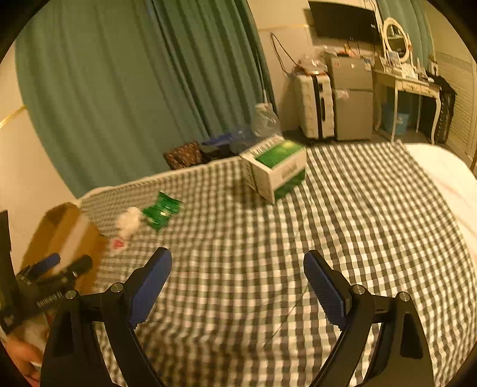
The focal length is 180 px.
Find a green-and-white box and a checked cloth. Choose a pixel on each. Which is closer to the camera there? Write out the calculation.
Green-and-white box: pixel (275, 164), depth ≈ 26.9 cm
Checked cloth: pixel (235, 315), depth ≈ 20.2 cm
Depths: 20.2 < 26.9
Closer: checked cloth
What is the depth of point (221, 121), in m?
1.88
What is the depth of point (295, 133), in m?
1.66
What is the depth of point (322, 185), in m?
0.31
